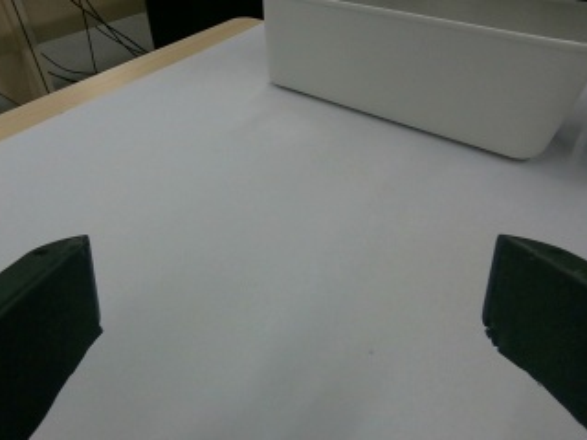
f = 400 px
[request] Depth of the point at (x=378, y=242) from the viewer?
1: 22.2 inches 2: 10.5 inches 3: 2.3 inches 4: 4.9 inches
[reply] 2
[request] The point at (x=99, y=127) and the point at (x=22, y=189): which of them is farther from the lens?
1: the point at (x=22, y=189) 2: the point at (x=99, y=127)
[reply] 2
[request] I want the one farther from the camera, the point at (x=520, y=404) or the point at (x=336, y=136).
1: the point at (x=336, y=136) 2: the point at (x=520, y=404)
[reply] 1
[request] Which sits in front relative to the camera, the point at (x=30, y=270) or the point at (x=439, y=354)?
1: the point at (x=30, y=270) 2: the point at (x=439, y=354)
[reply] 1
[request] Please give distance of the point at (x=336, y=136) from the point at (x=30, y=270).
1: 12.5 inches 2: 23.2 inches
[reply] 1
